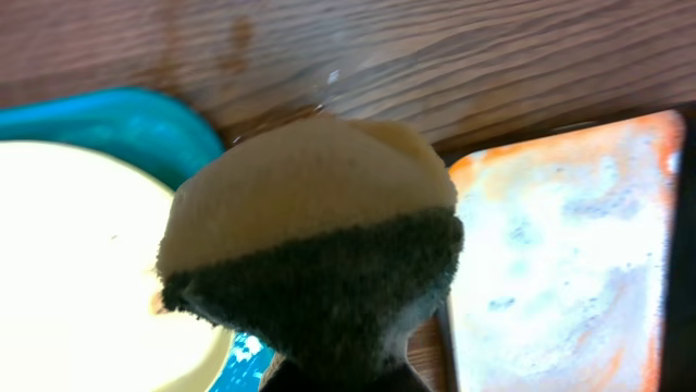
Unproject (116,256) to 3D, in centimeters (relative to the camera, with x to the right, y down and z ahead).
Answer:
(-13.3, 3.6, 20.4)

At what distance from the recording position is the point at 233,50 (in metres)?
0.190

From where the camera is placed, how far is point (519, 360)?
262mm

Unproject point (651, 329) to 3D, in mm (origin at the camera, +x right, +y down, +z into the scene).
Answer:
(238, 104, 271)

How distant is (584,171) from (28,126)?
320 millimetres

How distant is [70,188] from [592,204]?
12.54 inches

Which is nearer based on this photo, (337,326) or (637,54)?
(337,326)

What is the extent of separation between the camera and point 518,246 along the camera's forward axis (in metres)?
0.235

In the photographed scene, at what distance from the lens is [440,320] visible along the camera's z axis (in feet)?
0.813

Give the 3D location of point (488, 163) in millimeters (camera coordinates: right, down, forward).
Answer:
(88, -19, 214)

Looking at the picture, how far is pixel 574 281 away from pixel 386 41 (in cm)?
21.1

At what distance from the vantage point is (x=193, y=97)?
0.193 m

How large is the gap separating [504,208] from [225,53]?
0.190 meters

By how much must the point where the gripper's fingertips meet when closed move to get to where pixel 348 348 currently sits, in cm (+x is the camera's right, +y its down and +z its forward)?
(0.1, -0.5, -2.7)

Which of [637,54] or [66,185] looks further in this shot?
[637,54]

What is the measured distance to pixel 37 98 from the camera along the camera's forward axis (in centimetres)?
18.2

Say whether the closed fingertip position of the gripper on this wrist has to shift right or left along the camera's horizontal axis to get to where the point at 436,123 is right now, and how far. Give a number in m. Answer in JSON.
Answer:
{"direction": "right", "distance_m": 0.056}

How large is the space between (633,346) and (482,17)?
27.5cm

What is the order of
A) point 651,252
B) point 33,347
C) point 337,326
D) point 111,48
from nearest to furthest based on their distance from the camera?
point 337,326 → point 111,48 → point 33,347 → point 651,252

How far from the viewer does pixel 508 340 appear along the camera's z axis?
25.5 centimetres

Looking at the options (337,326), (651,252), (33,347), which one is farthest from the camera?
(651,252)

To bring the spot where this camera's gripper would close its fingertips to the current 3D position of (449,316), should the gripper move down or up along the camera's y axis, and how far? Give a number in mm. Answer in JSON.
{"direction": "down", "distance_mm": 49}

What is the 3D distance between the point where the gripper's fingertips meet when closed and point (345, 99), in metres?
0.143

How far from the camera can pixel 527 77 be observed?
0.217m

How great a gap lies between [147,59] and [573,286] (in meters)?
0.309

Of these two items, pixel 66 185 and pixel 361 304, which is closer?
pixel 361 304

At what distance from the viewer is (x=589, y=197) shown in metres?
0.233
